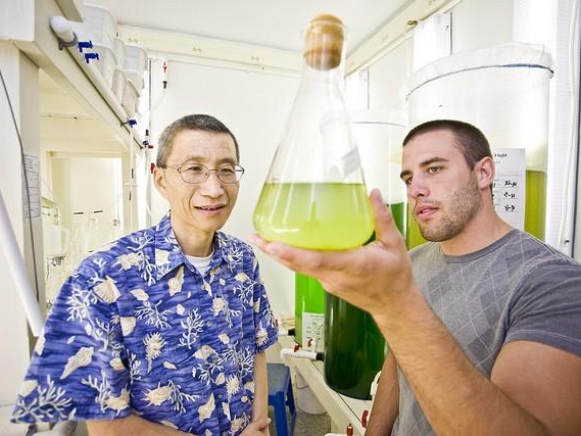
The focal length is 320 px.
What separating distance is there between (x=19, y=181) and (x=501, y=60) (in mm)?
1186

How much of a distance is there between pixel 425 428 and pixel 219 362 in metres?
0.52

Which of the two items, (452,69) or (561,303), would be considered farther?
(452,69)

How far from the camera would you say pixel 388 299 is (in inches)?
17.0

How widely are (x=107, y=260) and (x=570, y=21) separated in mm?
1466

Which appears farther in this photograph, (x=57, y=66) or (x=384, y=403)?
(x=384, y=403)

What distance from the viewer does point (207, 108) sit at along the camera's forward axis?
2.37 meters

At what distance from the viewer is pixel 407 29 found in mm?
1726

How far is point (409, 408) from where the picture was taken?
75cm

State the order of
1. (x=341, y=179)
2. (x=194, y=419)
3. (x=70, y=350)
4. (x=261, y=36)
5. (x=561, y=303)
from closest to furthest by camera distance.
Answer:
(x=341, y=179), (x=561, y=303), (x=70, y=350), (x=194, y=419), (x=261, y=36)

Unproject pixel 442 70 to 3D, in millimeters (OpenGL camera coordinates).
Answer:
(432, 418, -904)

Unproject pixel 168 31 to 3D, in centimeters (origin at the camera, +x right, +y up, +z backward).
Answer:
(-81, 125, -213)

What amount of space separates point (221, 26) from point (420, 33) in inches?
48.6

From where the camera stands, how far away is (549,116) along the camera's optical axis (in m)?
1.02

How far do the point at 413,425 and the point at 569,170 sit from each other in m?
0.90

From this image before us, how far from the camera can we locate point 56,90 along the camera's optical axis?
96 cm

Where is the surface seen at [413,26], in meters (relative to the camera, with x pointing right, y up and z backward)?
(0.65, 1.03, -1.70)

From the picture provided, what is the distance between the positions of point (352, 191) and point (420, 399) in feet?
1.09

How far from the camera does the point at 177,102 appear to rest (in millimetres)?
2297

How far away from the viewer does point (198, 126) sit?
2.89ft

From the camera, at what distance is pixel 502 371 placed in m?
0.53

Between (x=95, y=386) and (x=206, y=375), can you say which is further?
(x=206, y=375)

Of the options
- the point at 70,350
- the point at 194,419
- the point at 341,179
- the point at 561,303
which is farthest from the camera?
the point at 194,419
